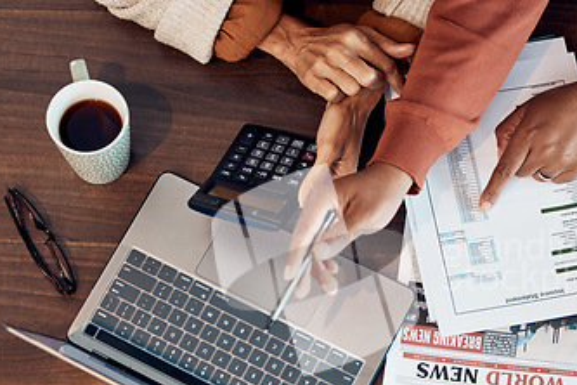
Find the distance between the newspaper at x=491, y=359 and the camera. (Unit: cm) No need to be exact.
Roughly 114 cm
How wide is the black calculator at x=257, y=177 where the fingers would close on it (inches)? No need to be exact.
Roughly 4 in
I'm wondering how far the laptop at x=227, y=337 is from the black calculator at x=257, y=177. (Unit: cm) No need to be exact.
Roughly 17 cm
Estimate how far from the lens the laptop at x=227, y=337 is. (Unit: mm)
Roughly 1128 mm
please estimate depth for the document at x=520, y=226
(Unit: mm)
Roughly 1152 mm
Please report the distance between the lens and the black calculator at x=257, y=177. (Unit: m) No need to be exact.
Roughly 1.15 m
